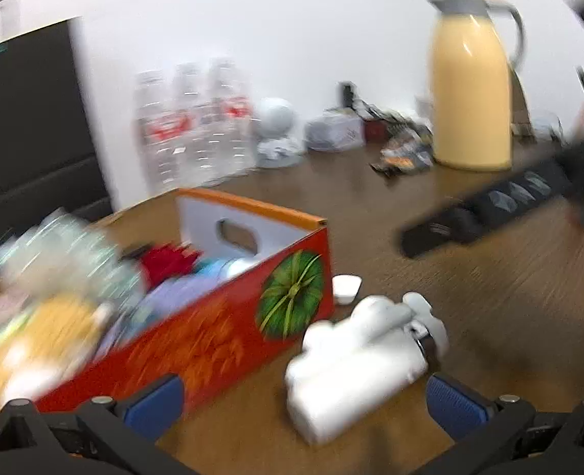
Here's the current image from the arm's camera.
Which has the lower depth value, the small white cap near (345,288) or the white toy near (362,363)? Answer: the white toy
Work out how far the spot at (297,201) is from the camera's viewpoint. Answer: Estimated at 52.1 cm.
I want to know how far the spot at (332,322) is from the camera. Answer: Somewhere near 27.0 cm.
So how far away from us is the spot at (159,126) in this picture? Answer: Somewhere near 56.9 cm.
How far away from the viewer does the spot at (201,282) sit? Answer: Close to 27.9 cm.
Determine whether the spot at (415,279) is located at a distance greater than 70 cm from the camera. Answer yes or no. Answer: no
